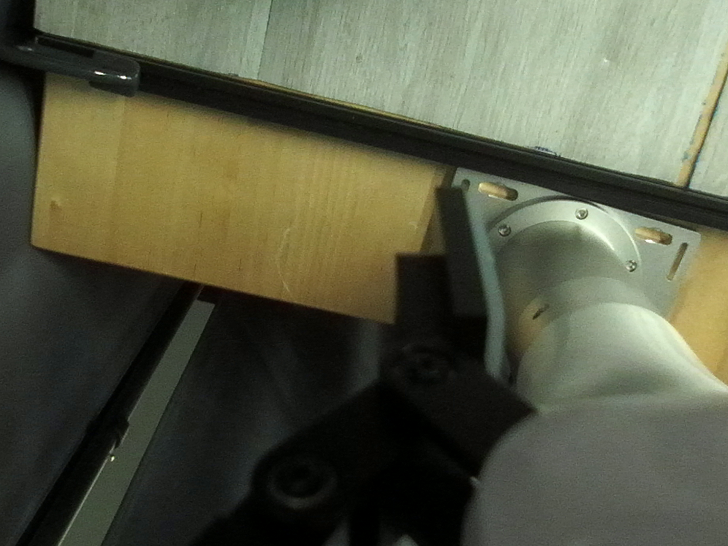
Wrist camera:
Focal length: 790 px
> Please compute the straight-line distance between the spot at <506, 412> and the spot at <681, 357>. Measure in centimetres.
~28.7 centimetres
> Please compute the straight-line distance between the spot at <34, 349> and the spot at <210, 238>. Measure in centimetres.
~15.9 centimetres
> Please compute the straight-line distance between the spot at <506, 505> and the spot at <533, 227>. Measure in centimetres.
~47.8 centimetres
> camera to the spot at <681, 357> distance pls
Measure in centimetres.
~35.4 centimetres
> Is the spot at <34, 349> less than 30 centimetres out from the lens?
no
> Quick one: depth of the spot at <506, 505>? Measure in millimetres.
~74 millimetres
